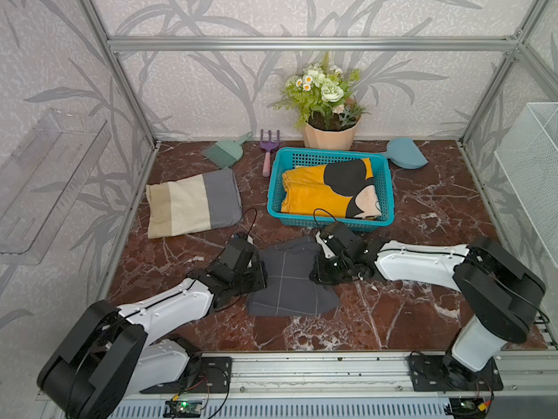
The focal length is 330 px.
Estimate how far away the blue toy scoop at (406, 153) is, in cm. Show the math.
True size ≈ 15.4 cm
Edge pixels: (387, 142), (425, 164)
Apparent size = √((425 − 387)² + (164 − 142)²) = 44 px
Distance = focal length × true size / apparent size = 330 × 15.4 / 44 = 115.5 cm
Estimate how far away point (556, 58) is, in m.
0.855
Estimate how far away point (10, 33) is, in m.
0.663
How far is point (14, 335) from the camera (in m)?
0.671
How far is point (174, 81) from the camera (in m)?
1.082
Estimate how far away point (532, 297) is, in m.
0.474
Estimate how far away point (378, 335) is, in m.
0.810
